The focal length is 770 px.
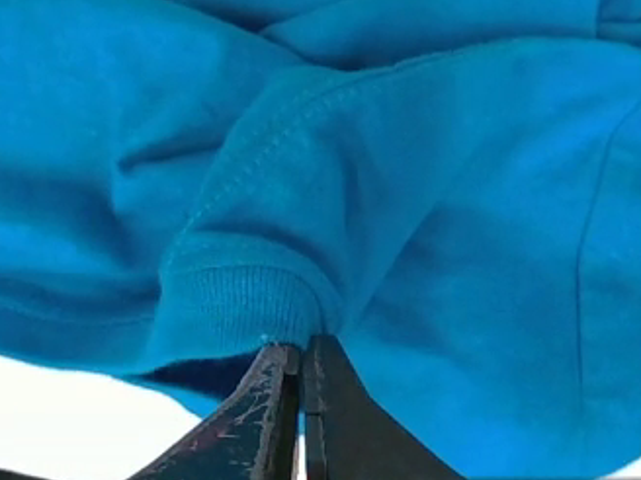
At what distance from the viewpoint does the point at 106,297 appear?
8.41 inches

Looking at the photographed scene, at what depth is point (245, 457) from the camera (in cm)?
8.8

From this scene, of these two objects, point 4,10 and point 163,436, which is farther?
point 163,436

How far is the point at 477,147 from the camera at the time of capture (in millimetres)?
195

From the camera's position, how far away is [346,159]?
178 mm

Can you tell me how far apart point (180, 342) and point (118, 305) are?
5.2cm

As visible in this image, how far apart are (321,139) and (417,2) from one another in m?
0.05

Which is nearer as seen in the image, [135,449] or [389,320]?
[389,320]

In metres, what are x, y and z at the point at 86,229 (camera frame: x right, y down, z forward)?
(-0.064, -0.003, 0.209)

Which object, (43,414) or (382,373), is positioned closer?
(382,373)

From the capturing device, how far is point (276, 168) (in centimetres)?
17.1

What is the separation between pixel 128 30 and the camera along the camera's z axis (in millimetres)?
199

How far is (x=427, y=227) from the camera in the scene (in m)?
0.21

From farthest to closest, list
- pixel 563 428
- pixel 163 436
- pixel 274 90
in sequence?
pixel 163 436 → pixel 563 428 → pixel 274 90

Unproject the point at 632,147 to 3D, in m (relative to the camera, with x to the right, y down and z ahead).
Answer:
(0.081, -0.024, 0.197)

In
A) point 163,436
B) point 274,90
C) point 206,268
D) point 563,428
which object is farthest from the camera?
point 163,436

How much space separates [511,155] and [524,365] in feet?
0.19

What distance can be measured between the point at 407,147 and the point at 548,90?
39 millimetres

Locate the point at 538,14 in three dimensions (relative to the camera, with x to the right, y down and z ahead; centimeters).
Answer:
(5.4, -5.6, 19.0)

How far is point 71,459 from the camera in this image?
28.3 cm

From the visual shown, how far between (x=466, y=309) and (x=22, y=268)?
0.12 meters

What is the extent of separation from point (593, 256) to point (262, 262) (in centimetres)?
9.7

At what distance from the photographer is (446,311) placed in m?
0.21
